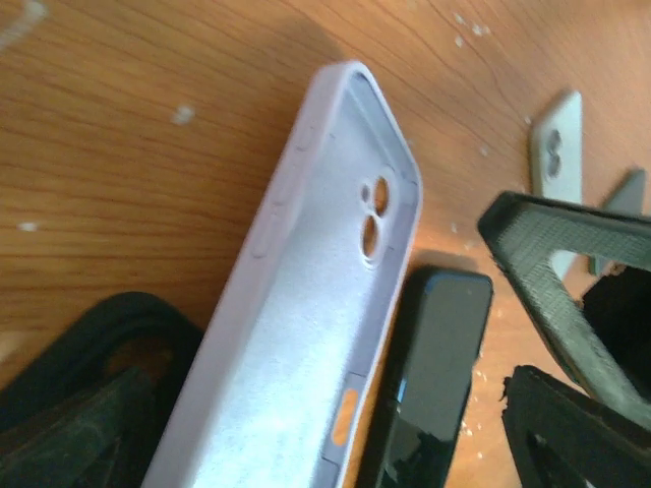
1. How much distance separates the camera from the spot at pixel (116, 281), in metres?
0.10
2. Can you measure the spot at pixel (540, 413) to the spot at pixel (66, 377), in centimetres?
10
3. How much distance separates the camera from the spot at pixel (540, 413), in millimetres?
79
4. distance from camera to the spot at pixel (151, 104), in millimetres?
99
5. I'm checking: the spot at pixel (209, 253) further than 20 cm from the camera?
No
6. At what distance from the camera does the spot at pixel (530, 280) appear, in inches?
4
